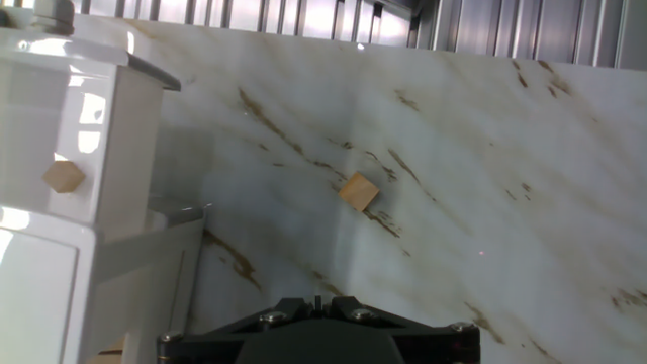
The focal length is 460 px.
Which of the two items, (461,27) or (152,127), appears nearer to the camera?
(152,127)

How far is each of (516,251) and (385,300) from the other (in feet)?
0.457

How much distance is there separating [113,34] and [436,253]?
412 millimetres

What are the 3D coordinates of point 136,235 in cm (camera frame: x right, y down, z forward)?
(-14.2, 4.3, 34.4)

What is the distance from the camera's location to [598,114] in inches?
17.72

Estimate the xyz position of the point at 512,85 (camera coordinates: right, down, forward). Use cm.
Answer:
(18.5, -9.2, 45.7)

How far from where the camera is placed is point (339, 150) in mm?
473

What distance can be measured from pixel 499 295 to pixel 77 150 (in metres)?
0.415

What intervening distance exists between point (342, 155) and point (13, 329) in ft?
1.007

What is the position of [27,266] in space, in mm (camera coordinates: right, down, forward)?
(-191, 57, 294)

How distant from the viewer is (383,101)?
469 mm

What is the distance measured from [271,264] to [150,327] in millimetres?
128

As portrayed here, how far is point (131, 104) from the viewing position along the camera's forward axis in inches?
12.92

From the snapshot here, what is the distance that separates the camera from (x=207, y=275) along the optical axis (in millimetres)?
487

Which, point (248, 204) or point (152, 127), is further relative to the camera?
point (248, 204)

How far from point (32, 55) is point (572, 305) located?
509 millimetres

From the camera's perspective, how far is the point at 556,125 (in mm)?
454

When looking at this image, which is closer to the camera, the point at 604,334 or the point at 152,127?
the point at 152,127

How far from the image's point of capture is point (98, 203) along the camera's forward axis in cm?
30.2

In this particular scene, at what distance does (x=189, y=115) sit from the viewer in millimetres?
487

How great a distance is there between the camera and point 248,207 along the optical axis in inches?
18.99
